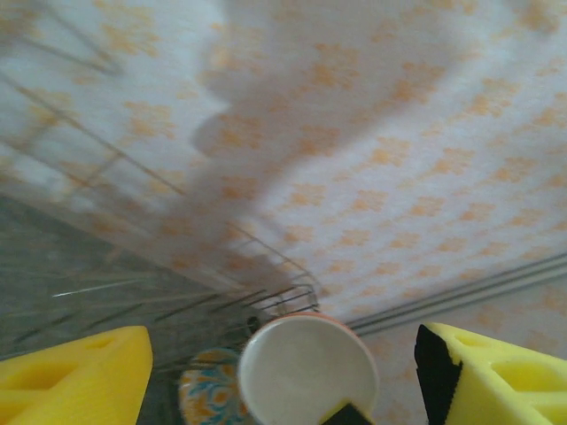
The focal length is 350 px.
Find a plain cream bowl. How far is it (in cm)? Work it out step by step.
Position in the image: (304, 365)
Edge pixels: (238, 381), (371, 356)
Span in pixels = sqrt((371 - 238)**2 + (381 - 356)**2) = 135 px
Actual span ~ 11.7 cm
Distance from the camera = focal length * actual span / span in pixels = 350 * 11.7 / 135 = 30.3 cm
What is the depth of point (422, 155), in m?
0.440
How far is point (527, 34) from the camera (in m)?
0.328
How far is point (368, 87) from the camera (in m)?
0.358
